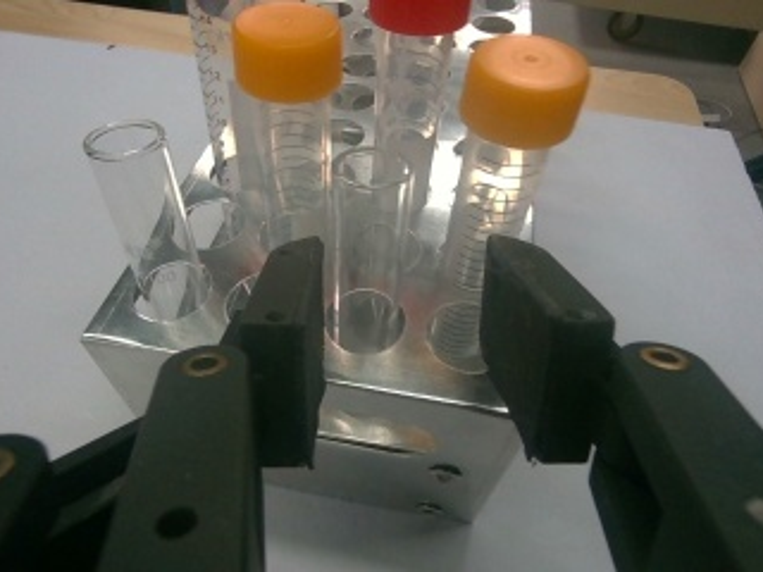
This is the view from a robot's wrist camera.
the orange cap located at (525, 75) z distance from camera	3 inches
